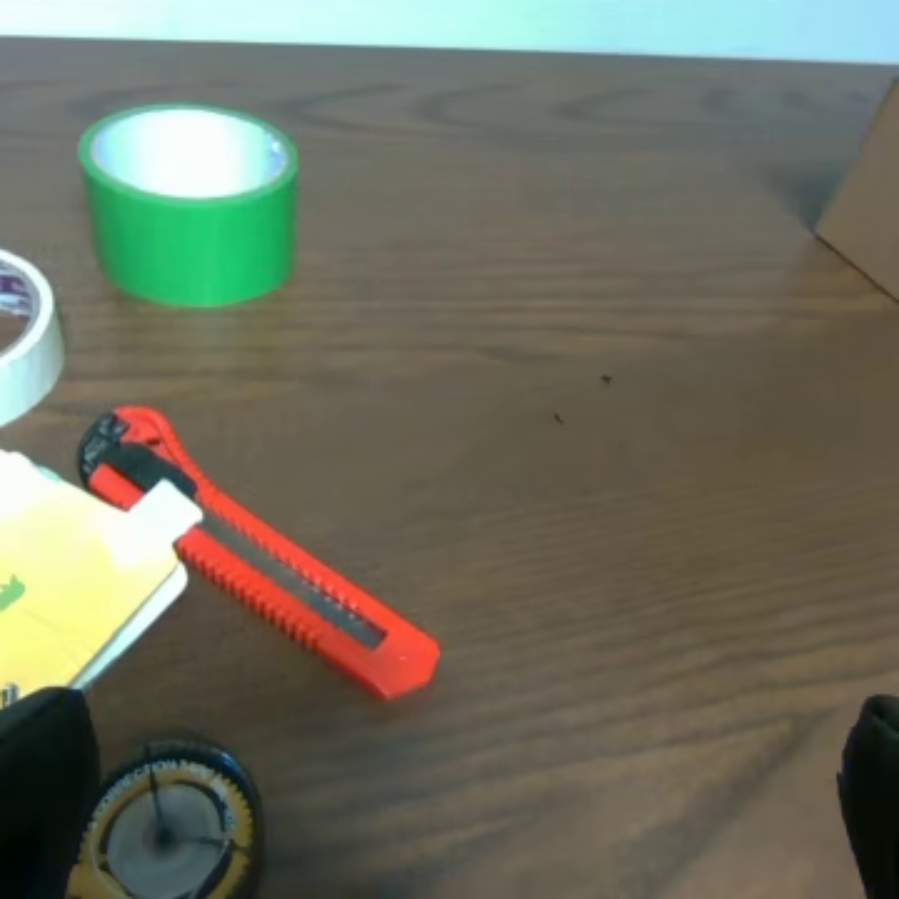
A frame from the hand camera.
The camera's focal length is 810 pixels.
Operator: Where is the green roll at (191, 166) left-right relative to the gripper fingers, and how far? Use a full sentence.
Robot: Taken left-right from the claw, the green roll at (191, 166) is located 13.1 centimetres to the left.
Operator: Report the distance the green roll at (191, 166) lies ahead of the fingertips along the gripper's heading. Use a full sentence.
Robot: In the gripper's forward direction, the gap from the tips to the green roll at (191, 166) measures 33.3 centimetres.
